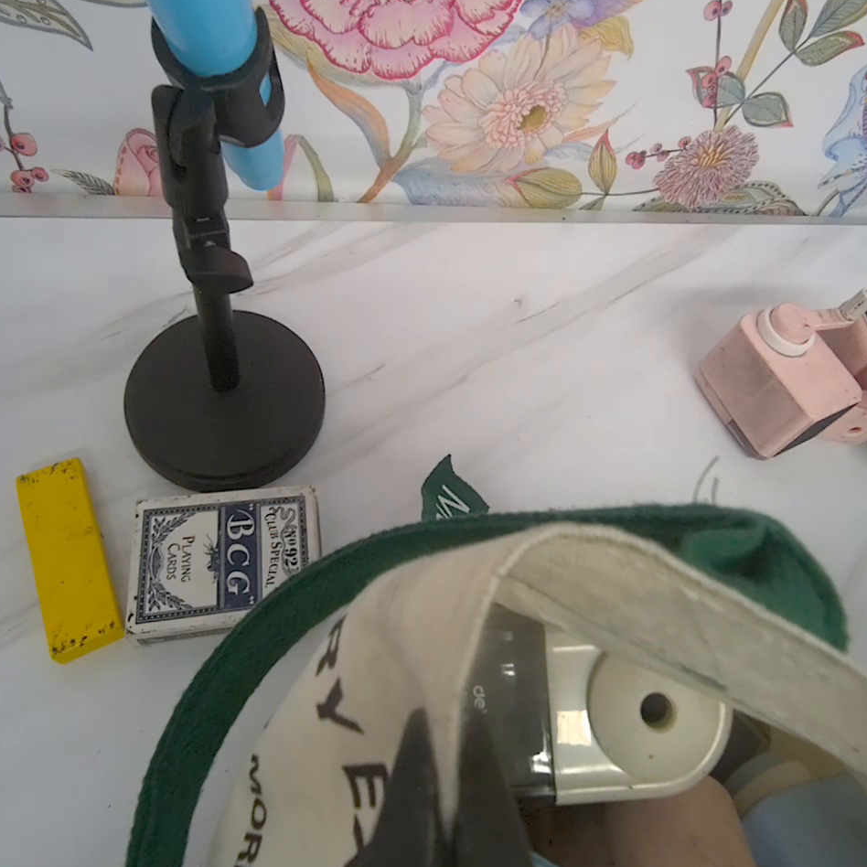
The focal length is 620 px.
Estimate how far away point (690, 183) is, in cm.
53.6
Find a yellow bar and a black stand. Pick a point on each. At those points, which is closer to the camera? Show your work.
Yellow bar: pixel (78, 604), depth ≈ 29.0 cm
Black stand: pixel (224, 390), depth ≈ 34.9 cm
Compare the depths: 29.0 < 34.9
Answer: yellow bar
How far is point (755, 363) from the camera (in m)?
0.39
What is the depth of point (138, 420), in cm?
33.6
